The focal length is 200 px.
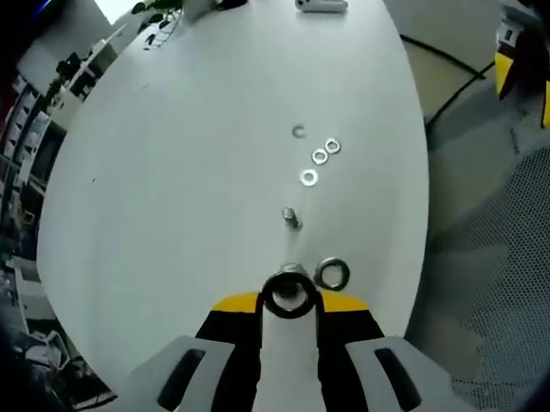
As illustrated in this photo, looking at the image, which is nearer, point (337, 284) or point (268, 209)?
point (337, 284)

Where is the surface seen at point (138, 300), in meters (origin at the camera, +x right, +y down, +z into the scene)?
(-0.204, 0.140, 0.224)

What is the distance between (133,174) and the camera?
28.0 centimetres

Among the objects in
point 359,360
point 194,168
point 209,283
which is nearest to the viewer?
point 359,360

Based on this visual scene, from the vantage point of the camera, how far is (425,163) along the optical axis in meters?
0.20

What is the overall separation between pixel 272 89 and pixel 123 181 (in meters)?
0.30

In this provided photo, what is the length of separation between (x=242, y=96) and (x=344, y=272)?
0.925 ft

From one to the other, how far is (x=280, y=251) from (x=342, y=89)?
0.796 ft

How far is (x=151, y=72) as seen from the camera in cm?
37.5

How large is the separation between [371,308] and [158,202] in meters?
0.30

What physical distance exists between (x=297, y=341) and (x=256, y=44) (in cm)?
50.6

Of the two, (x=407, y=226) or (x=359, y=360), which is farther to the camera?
(x=407, y=226)

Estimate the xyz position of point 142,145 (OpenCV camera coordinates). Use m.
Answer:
(-0.240, -0.107, 0.293)

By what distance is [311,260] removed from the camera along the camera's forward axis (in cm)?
20.2

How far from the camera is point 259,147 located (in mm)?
245

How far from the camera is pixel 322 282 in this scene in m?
0.19

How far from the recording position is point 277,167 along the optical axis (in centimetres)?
23.4

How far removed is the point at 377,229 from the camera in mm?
197

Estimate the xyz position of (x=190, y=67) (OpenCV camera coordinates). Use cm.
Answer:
(-19.0, -30.0, 33.4)

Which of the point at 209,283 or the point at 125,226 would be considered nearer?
the point at 209,283

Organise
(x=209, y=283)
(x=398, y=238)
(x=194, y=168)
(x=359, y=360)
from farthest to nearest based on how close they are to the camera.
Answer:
1. (x=194, y=168)
2. (x=209, y=283)
3. (x=398, y=238)
4. (x=359, y=360)

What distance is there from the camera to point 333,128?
0.771 feet

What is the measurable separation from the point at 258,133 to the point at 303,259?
0.17 m
